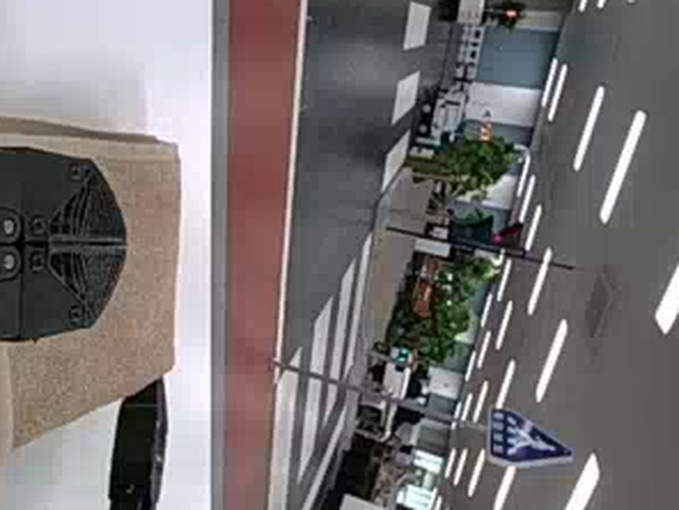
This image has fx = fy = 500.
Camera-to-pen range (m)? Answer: This photo doesn't show any pen.
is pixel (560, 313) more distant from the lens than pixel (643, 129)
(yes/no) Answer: Yes
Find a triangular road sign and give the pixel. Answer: (528, 439)
